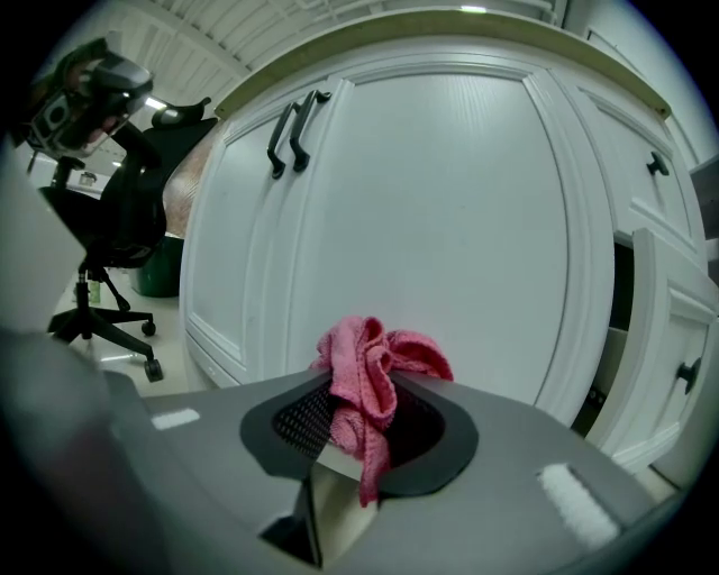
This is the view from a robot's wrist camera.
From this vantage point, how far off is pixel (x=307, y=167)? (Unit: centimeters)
14.0cm
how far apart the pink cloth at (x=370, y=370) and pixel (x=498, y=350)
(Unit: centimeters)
8.1cm
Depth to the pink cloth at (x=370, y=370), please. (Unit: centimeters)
9.1cm
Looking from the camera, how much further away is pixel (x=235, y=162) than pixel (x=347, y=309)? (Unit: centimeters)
8.4cm
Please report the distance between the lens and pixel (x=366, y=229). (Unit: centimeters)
12.1cm
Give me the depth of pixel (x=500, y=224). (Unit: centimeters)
8.8cm
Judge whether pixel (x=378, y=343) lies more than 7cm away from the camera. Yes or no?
yes
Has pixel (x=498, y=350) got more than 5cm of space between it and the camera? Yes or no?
yes
